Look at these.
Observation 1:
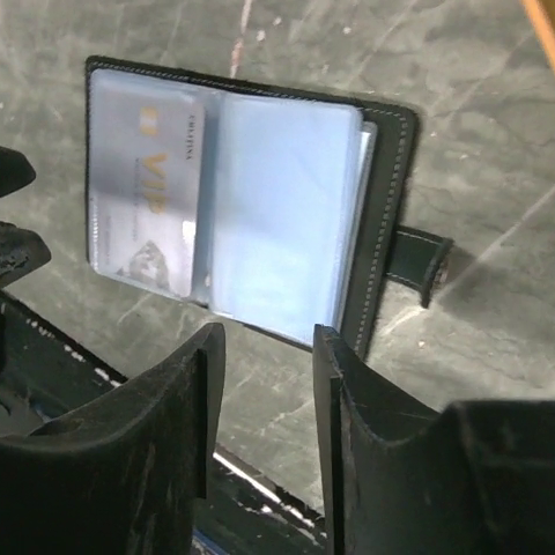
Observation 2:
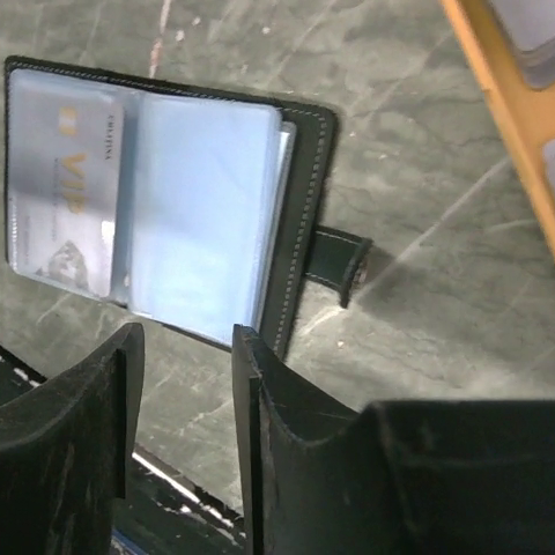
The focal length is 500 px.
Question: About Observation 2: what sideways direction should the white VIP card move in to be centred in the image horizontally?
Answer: Right

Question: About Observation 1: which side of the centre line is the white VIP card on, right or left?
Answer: Left

